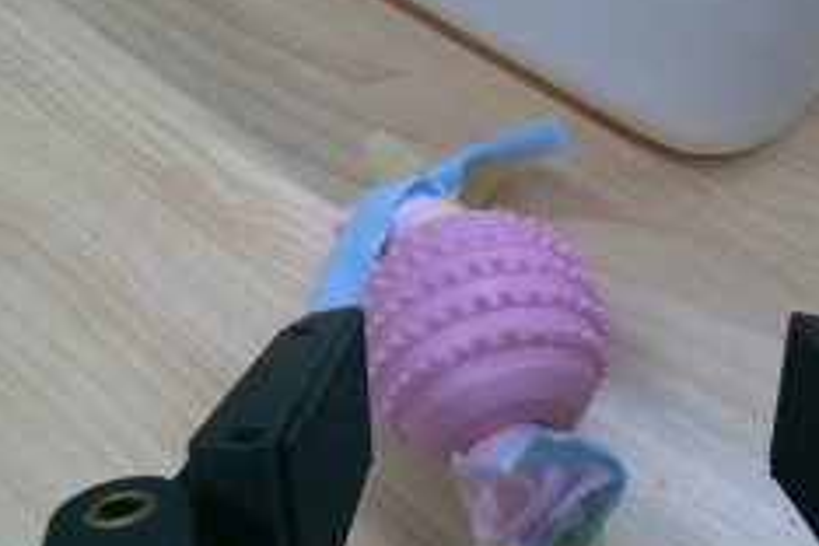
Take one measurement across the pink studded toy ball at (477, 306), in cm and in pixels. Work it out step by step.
True span: about 4.6 cm
Edges: (456, 213), (505, 428)
Apparent span = sqrt((505 - 456)^2 + (428 - 213)^2) = 221 px
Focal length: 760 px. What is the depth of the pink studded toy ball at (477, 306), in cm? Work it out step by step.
Distance = focal length * true span / apparent span = 760 * 4.6 / 221 = 15.8 cm
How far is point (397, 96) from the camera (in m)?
0.244
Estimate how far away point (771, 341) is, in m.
0.209
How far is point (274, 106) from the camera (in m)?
0.240
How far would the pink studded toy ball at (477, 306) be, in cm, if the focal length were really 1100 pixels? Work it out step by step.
Distance = focal length * true span / apparent span = 1100 * 4.6 / 221 = 22.9 cm
